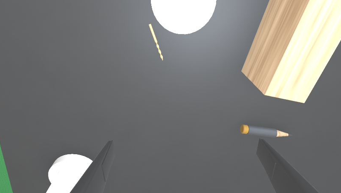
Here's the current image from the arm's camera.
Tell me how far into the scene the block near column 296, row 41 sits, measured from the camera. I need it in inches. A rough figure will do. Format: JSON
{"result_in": 9}

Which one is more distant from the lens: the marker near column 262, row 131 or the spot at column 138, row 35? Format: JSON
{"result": "marker near column 262, row 131"}

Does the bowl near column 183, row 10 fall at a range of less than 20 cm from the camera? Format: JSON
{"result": false}

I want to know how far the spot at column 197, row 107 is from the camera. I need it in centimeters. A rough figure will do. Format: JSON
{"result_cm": 35}

